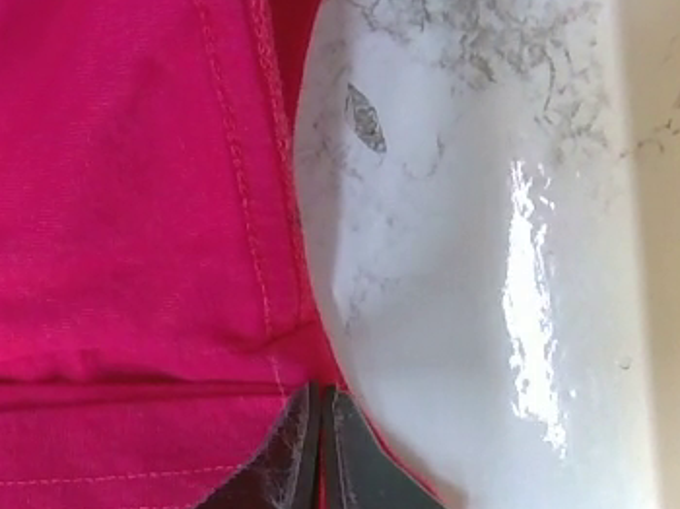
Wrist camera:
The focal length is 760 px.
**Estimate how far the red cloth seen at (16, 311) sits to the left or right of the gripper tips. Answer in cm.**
6.1 to the left

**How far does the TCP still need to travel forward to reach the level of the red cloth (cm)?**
1.7

